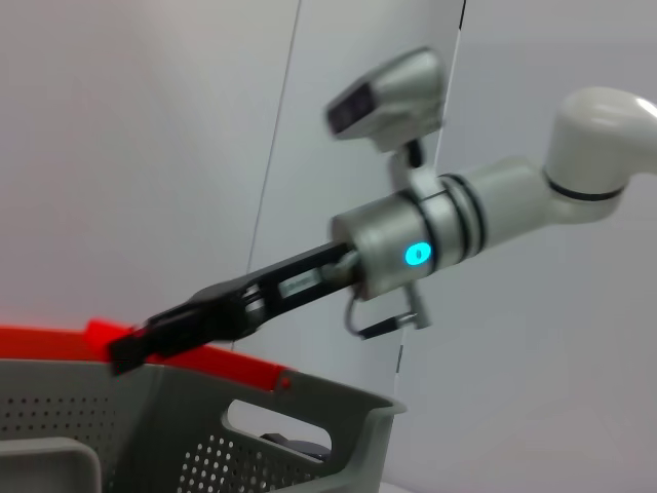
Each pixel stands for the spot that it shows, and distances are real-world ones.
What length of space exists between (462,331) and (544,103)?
360mm

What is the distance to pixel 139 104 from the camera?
0.531m

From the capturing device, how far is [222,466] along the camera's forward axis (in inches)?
20.73

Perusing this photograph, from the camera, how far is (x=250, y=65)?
63.5 cm

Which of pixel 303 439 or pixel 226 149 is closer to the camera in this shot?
pixel 226 149

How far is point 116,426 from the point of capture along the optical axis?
532 mm

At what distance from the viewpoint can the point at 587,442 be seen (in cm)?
84.0

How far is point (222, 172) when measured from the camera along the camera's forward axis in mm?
619

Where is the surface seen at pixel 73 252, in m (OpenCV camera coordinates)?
(-0.197, 0.001, 0.499)

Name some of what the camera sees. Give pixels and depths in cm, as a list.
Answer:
- grey-green storage bin (308,410): 50.5 cm

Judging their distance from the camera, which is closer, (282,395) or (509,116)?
(282,395)

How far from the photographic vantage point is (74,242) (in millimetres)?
499

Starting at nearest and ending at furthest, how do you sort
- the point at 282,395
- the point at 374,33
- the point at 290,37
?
the point at 282,395, the point at 290,37, the point at 374,33

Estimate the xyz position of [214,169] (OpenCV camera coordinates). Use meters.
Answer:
(-0.105, -0.079, 0.610)

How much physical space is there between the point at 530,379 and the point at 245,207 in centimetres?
49.5

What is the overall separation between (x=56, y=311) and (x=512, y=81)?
29.44 inches

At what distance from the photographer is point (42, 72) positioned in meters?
0.460

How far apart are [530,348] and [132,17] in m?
0.674
